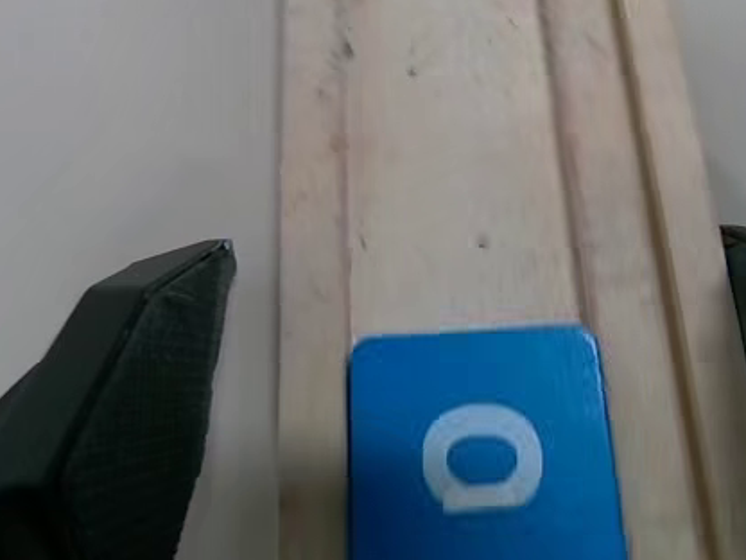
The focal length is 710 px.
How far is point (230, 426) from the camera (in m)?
0.10
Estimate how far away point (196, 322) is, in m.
0.09
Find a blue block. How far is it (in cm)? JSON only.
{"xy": [485, 487], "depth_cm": 8.6}
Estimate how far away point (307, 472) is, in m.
0.09
